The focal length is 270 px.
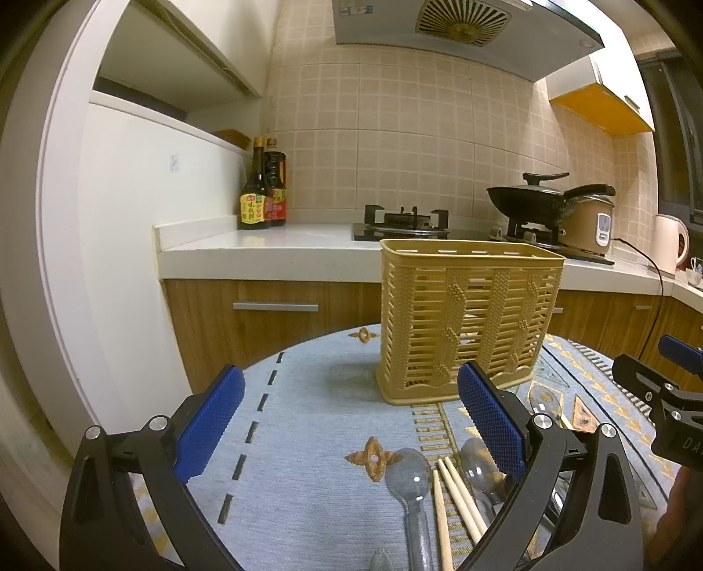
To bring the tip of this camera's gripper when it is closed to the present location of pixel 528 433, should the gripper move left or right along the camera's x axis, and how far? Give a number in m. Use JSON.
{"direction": "right", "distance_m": 0.052}

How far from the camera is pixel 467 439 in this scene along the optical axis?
19.3 centimetres

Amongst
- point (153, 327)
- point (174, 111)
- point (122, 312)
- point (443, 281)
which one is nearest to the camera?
point (443, 281)

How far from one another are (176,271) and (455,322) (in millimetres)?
437

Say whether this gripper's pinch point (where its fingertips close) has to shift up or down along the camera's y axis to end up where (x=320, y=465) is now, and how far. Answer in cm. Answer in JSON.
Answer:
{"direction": "down", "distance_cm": 9.9}

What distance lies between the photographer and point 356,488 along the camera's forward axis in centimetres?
15.6

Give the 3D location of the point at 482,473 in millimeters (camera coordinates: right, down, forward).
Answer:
(101, 140, 156)

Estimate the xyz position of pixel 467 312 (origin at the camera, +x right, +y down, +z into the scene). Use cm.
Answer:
(9.7, 1.8, 21.2)

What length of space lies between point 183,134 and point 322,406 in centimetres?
55.7

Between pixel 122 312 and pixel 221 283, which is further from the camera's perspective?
pixel 221 283

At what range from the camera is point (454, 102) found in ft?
2.648

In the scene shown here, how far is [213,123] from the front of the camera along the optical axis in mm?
805

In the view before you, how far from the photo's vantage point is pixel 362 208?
943 millimetres

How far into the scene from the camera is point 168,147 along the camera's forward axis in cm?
36.8

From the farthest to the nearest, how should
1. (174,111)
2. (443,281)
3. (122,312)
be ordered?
(174,111)
(122,312)
(443,281)

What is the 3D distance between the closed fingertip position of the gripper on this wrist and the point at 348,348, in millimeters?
218

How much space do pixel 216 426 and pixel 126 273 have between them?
1.265 ft

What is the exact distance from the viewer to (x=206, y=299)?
423 mm

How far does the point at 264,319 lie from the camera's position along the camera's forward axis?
0.433 metres

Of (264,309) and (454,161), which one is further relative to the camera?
(454,161)

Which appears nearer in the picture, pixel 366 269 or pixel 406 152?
pixel 366 269

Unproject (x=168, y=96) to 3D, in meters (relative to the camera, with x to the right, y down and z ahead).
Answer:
(-0.632, -0.674, 0.584)

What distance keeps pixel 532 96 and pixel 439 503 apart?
1.415m

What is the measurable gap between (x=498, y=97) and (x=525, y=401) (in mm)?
1160

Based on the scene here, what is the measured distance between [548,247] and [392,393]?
622mm

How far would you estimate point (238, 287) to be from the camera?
41.4 cm

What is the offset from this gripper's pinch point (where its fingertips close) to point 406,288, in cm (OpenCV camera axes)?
(4.2, -3.7, 7.4)
